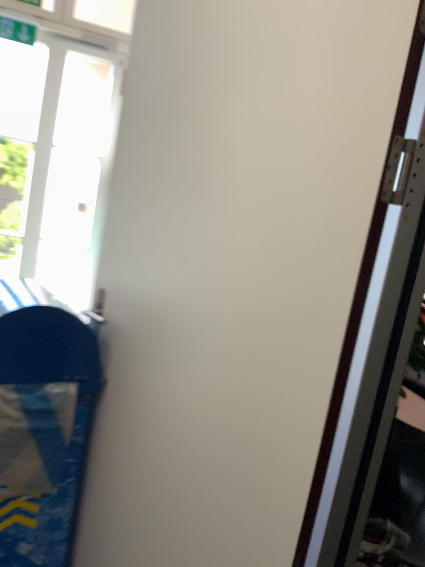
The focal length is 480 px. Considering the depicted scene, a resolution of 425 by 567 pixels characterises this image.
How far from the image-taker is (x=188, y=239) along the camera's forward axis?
1.23 meters

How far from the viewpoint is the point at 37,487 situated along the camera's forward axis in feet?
4.74

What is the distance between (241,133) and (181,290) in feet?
1.36

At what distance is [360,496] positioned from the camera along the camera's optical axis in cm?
99

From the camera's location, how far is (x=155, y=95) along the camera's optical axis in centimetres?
135

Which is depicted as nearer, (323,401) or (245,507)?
(323,401)

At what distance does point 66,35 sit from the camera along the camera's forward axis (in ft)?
12.5

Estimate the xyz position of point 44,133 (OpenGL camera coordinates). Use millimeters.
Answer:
(-1391, 1224, -3938)

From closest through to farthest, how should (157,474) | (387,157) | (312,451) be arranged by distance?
(387,157) → (312,451) → (157,474)

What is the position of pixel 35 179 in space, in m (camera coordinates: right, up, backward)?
(-1.47, 0.85, -3.96)

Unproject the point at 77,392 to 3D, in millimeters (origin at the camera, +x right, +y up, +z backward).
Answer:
(-410, -332, -1445)

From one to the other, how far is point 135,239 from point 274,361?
61 cm

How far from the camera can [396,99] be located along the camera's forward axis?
0.84 metres

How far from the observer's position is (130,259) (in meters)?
1.41

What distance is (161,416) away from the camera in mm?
1272

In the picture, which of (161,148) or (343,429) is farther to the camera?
(161,148)

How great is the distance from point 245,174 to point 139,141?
0.46 m

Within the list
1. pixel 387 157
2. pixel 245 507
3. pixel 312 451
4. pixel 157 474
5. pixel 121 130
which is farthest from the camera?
pixel 121 130

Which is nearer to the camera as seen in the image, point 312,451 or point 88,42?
point 312,451

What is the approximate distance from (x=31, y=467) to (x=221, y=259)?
868mm

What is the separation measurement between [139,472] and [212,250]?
26.1 inches

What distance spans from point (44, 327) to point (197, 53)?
2.78 feet

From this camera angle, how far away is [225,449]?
3.60ft
